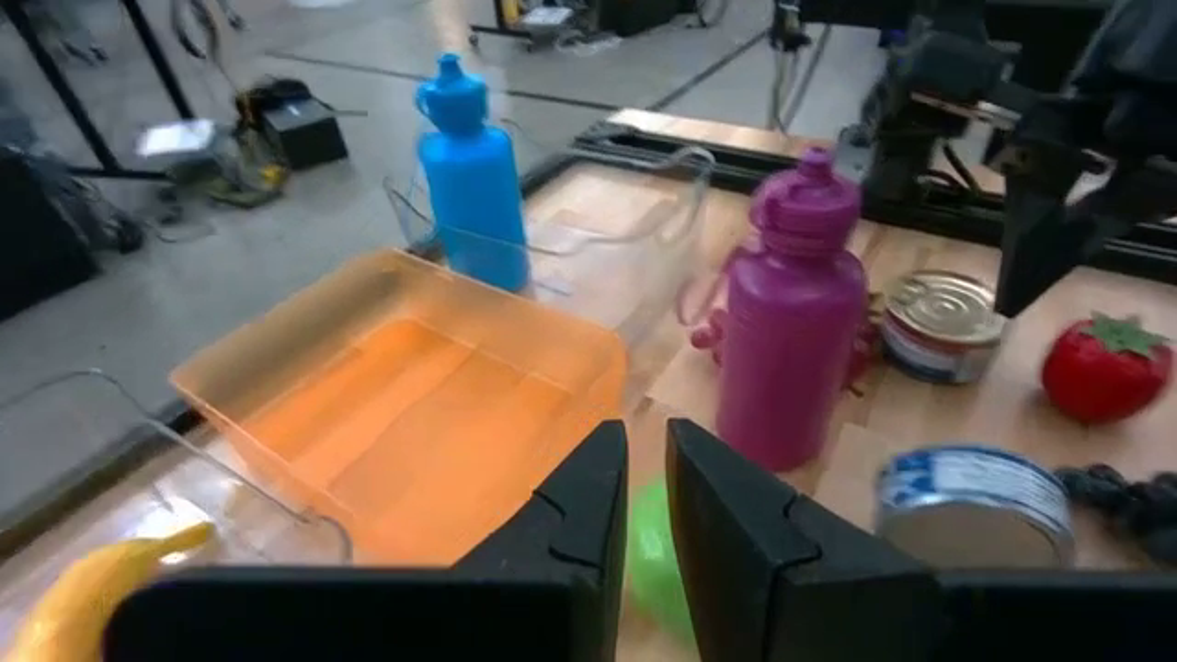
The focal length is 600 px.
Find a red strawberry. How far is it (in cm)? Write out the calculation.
Pixel: (1104, 361)
Edge pixels: (1068, 416), (1139, 325)
Apparent span = sqrt((1139 - 1068)^2 + (416 - 325)^2) = 115 px
Real span: about 7.0 cm
Distance from the camera = focal length * real span / apparent span = 600 * 7.0 / 115 = 36.5 cm
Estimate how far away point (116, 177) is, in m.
2.62
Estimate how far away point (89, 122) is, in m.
2.55
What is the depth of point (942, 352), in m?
0.41
